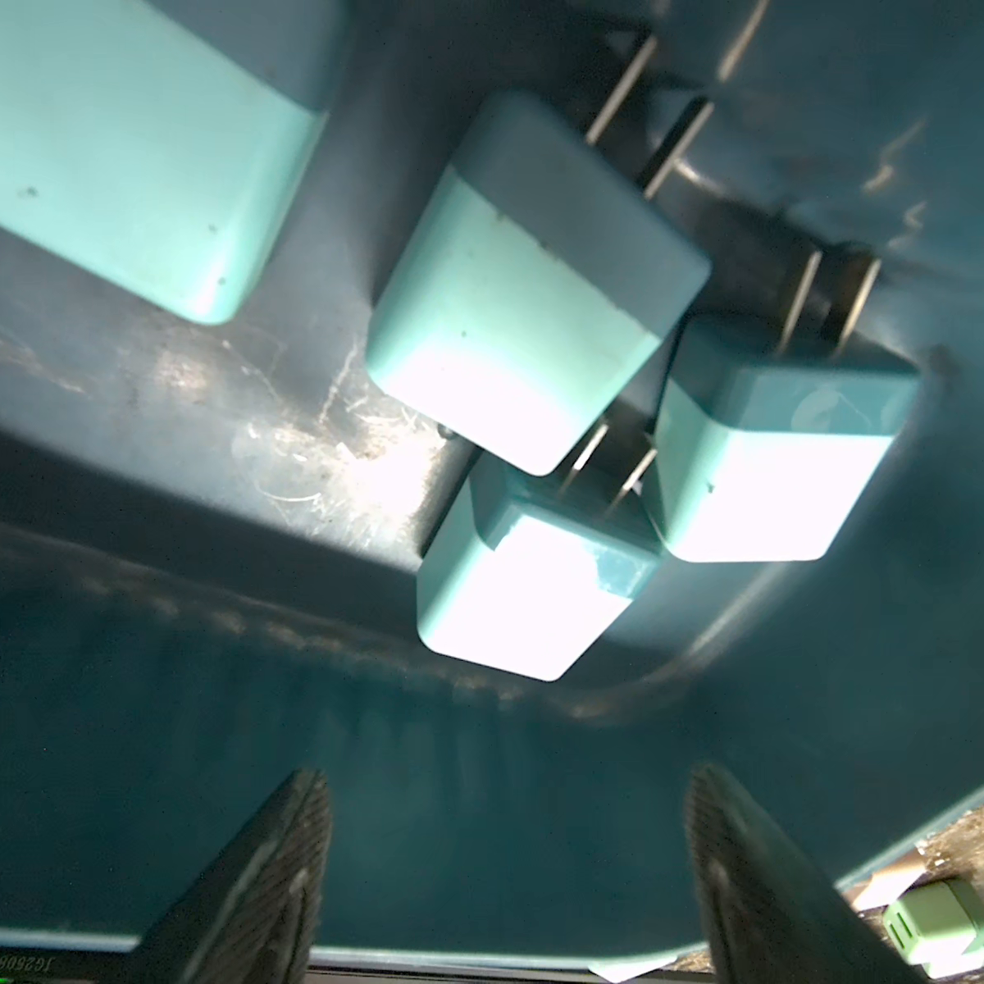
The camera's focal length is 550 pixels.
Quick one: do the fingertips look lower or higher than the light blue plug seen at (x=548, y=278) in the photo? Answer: lower
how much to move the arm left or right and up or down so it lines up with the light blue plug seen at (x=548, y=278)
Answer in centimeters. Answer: 0.7 right, 7.6 up
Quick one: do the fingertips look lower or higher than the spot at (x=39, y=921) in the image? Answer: higher
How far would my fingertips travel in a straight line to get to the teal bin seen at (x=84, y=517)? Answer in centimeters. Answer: 10.5
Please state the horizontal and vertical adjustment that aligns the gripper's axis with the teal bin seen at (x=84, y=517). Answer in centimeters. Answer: 9.2 left, 2.7 up
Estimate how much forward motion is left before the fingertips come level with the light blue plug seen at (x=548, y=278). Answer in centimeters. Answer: 2.4
